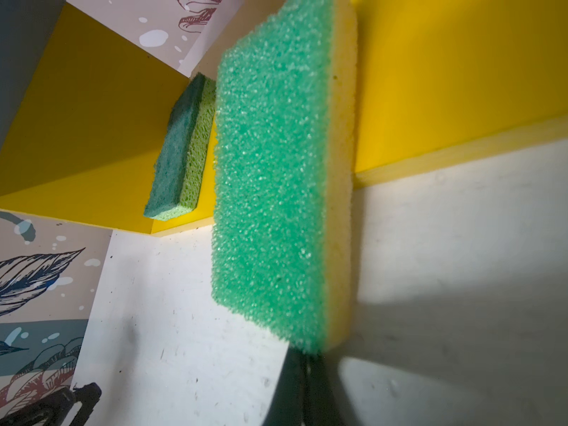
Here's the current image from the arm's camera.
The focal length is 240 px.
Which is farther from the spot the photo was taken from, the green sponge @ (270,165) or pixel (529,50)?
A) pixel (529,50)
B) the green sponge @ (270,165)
B

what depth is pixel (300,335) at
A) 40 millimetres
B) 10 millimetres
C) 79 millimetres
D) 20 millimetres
C

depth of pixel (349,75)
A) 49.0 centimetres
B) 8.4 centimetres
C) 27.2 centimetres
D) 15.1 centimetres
B

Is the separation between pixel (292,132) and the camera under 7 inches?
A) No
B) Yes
B

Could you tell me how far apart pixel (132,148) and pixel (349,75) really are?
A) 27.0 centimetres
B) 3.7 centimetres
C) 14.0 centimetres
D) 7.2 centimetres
A

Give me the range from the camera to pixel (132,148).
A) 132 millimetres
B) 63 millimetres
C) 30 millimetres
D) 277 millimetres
D

